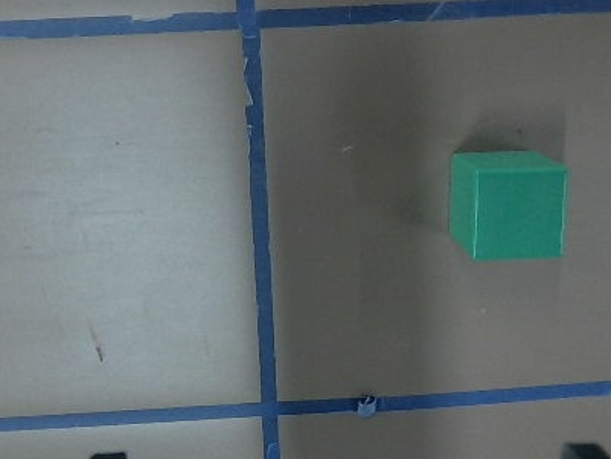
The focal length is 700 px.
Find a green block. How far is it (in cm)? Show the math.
Location: (509, 195)
Endpoints: (450, 205), (566, 205)
Apparent size = 566 - 450 = 116 px
Actual size ≈ 6.3 cm
Distance = focal length * actual size / apparent size = 700 * 6.3 / 116 = 38.0 cm
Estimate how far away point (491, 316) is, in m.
0.44
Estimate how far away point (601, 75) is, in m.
0.40
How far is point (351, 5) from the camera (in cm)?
38.8
